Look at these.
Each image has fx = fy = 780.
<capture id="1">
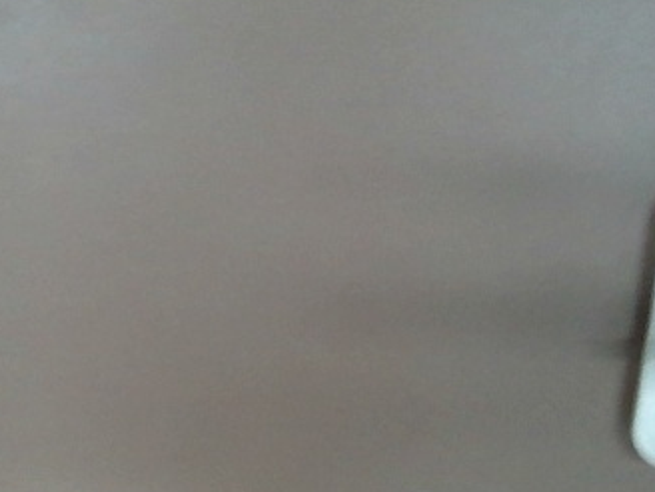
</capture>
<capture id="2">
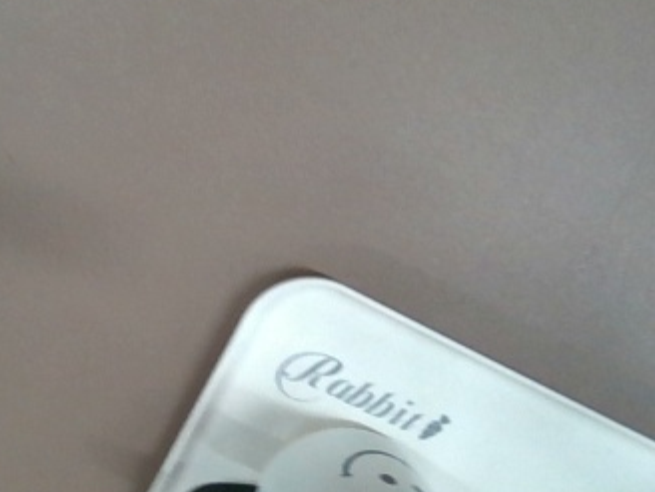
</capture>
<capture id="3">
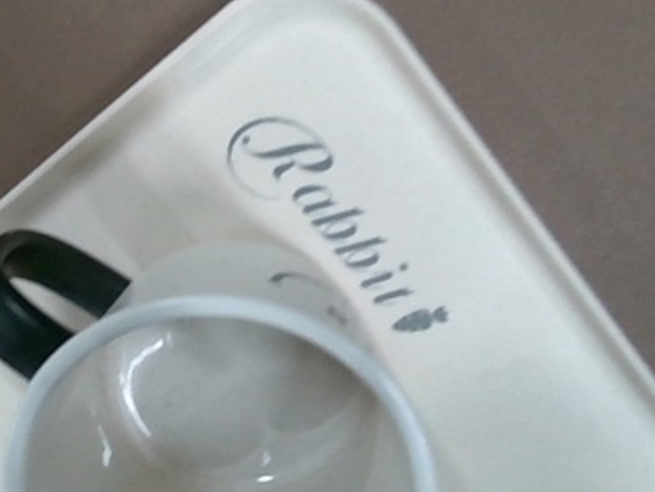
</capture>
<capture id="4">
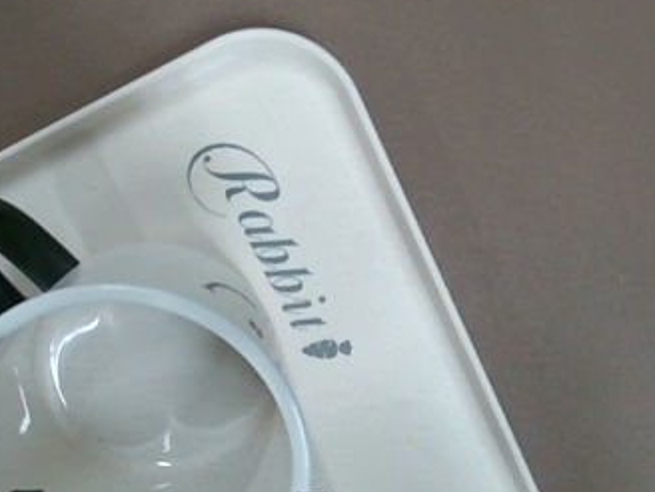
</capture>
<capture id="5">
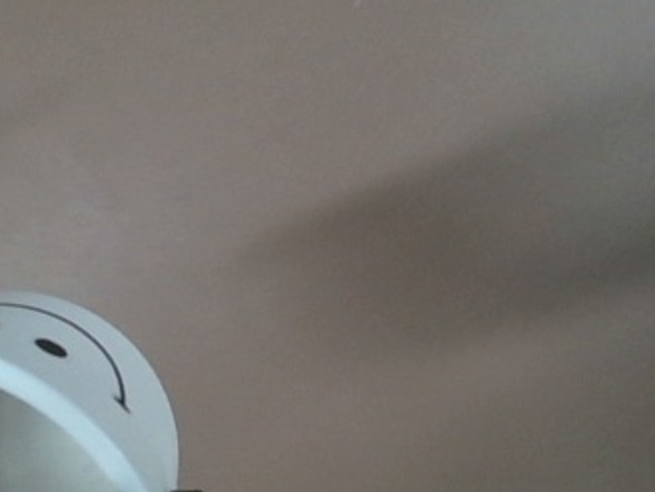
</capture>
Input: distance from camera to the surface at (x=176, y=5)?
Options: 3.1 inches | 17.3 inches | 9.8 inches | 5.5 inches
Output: 17.3 inches
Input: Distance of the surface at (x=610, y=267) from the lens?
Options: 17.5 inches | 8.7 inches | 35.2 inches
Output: 17.5 inches
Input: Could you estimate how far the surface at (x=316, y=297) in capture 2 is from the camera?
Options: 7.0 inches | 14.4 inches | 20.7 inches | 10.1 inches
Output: 14.4 inches
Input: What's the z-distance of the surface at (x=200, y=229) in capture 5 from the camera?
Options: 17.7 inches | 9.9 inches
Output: 17.7 inches
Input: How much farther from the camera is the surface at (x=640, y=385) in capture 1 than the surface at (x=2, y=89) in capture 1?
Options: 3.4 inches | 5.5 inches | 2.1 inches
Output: 3.4 inches
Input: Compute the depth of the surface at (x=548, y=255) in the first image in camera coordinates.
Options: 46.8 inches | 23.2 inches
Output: 23.2 inches
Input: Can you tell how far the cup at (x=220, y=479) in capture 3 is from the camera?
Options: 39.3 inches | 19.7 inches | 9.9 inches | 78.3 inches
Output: 9.9 inches
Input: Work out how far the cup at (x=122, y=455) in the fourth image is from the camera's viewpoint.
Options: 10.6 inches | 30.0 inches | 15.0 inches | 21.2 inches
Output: 10.6 inches
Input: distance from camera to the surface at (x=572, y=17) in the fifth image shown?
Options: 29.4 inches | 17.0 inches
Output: 17.0 inches
